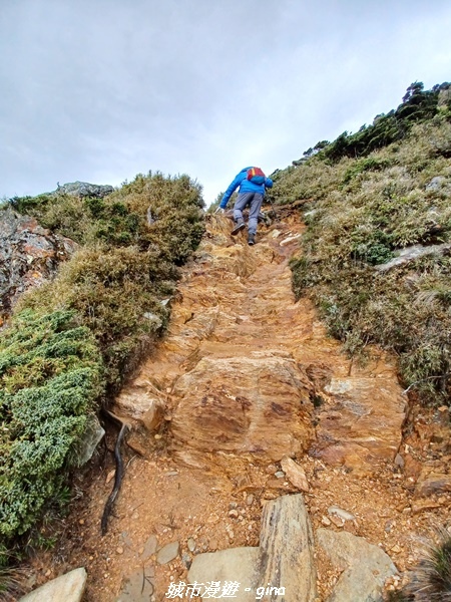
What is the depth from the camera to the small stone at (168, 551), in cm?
301.0
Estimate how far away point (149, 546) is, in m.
3.07
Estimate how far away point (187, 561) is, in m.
2.96
